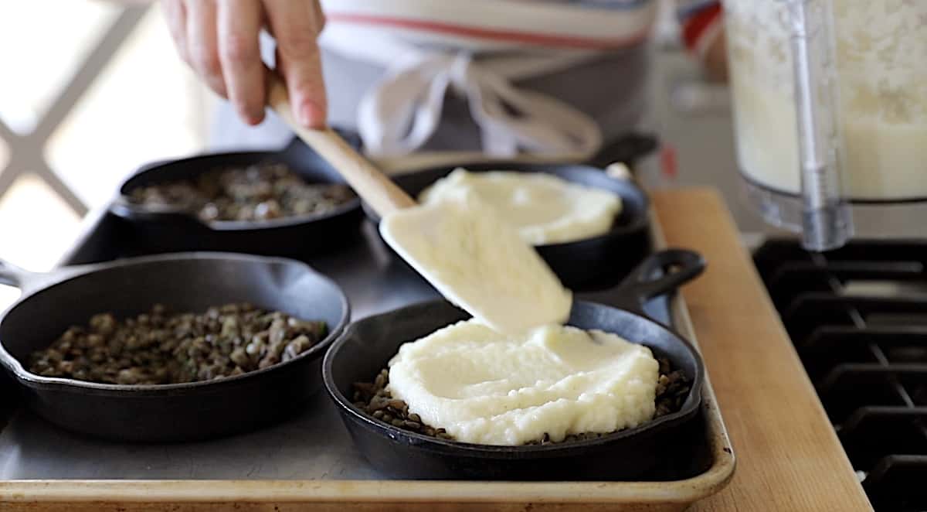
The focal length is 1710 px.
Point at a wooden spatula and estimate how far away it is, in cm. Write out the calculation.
Position in the image: (449, 240)
Opposite edges: (268, 101), (562, 321)
Size in the image = sqrt((562 - 268)^2 + (321 - 101)^2) = 367 px
True size: about 17.3 cm
Distance from the camera = focal length * true size / size in the image = 1710 * 17.3 / 367 = 80.6 cm
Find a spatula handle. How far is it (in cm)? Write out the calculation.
Position in the image: (341, 156)
Opposite edges: (267, 89), (402, 208)
Size in the image = sqrt((402 - 267)^2 + (208 - 89)^2) = 180 px
True size: about 9.0 cm
Distance from the camera = focal length * true size / size in the image = 1710 * 9.0 / 180 = 85.5 cm
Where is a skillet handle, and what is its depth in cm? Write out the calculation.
Position in the image: (653, 279)
Opposite edges: (593, 299), (701, 255)
Size in the image = sqrt((701 - 593)^2 + (299 - 255)^2) = 117 px
True size: about 5.7 cm
Distance from the camera = focal length * true size / size in the image = 1710 * 5.7 / 117 = 83.3 cm
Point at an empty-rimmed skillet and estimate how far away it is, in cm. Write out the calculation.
Position in the image: (528, 459)
Opposite edges: (342, 417), (701, 361)
Size in the image = sqrt((701 - 342)^2 + (417 - 361)^2) = 363 px
True size: about 15.1 cm
Distance from the camera = focal length * true size / size in the image = 1710 * 15.1 / 363 = 71.1 cm
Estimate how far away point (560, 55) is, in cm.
110.8
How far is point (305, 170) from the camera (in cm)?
107.2
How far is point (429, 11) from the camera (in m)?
1.068
